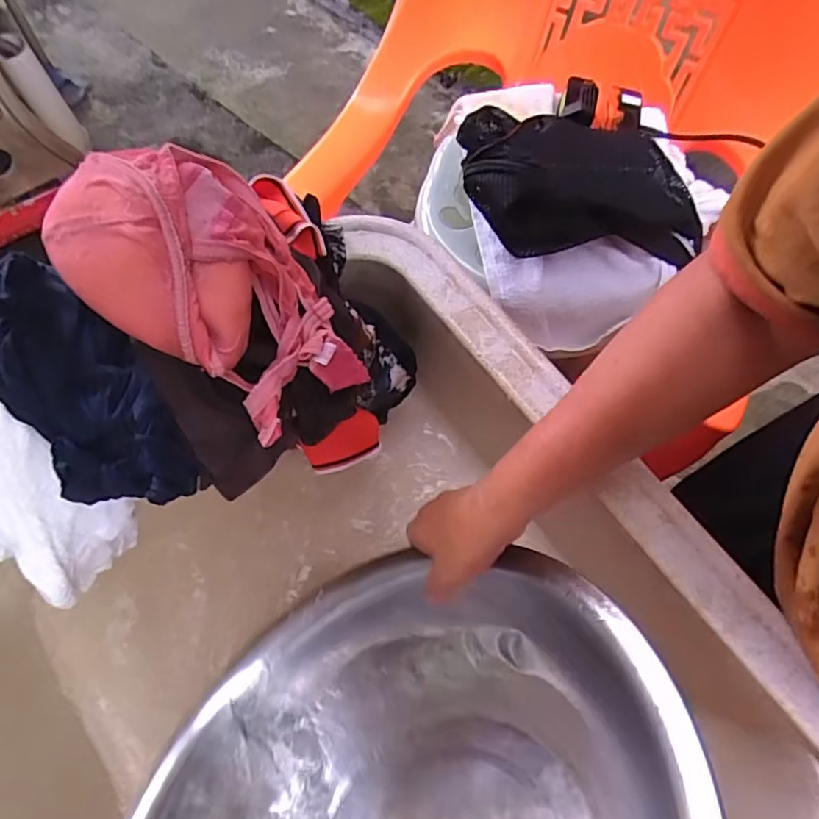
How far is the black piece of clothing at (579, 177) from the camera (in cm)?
49.9
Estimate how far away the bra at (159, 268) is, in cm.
37.0
